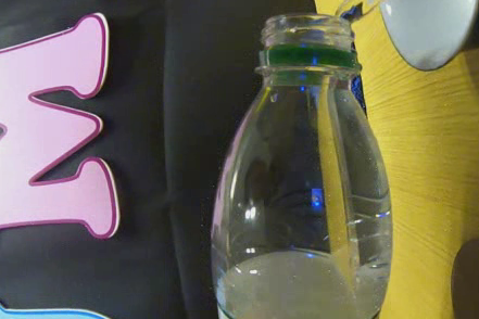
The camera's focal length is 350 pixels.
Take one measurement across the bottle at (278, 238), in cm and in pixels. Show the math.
Real span ≈ 5.5 cm
Edge pixels: (212, 238), (391, 238)
Apparent span = 391 - 212 = 179 px
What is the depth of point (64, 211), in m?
0.397
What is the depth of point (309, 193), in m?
0.092
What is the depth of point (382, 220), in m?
0.102
